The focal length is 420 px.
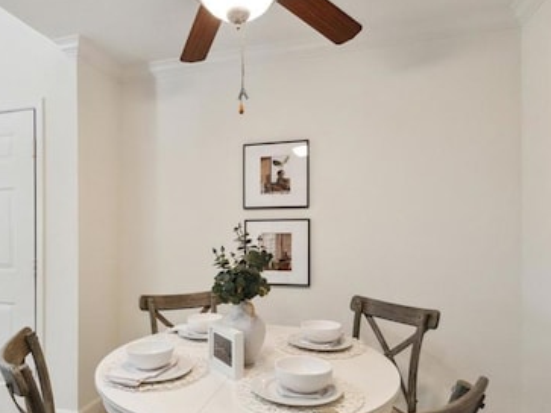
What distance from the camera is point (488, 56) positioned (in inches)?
101

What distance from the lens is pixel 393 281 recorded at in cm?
257

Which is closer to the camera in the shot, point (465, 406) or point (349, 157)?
point (465, 406)

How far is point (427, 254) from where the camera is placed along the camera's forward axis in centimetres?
255

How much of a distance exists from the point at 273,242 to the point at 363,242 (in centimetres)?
55

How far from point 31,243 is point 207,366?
1.75 meters

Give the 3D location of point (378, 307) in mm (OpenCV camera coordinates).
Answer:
(511, 521, 2167)

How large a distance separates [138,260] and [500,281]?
2.27m

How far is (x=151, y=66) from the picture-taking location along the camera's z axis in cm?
294

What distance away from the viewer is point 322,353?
174 centimetres

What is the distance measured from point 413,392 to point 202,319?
3.42 ft

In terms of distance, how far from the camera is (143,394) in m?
1.24

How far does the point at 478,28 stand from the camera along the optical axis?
8.41 ft

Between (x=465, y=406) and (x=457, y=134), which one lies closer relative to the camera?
(x=465, y=406)

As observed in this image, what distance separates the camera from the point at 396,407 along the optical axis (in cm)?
241

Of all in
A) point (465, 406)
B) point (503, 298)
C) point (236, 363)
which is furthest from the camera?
point (503, 298)

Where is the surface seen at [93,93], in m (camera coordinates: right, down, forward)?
(-1.22, -0.75, 2.72)

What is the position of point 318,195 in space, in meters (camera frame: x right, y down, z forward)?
(0.25, -0.06, 2.70)

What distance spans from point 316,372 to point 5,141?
2.55 meters

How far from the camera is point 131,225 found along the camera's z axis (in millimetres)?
2938

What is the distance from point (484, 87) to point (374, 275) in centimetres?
121

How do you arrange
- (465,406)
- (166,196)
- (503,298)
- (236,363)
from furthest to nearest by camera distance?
1. (166,196)
2. (503,298)
3. (236,363)
4. (465,406)

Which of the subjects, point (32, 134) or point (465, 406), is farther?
point (32, 134)
